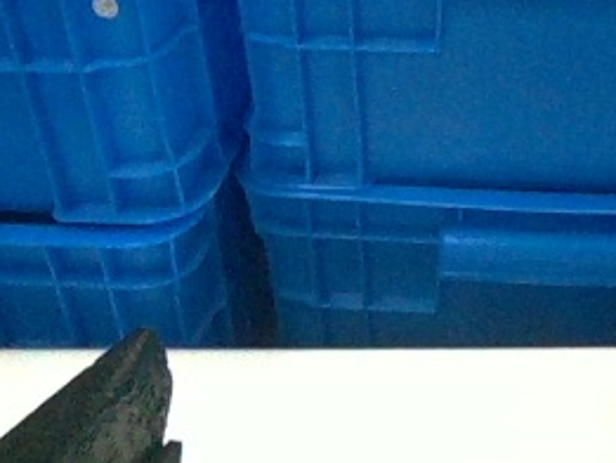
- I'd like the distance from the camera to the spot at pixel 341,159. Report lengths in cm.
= 46.8
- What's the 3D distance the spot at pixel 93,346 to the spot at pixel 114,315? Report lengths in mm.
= 35
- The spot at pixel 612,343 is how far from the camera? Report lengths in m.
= 0.505
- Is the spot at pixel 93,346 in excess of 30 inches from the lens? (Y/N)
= N.
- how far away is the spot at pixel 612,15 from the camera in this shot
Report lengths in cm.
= 39.0
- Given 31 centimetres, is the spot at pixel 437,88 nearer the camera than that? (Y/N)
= N.
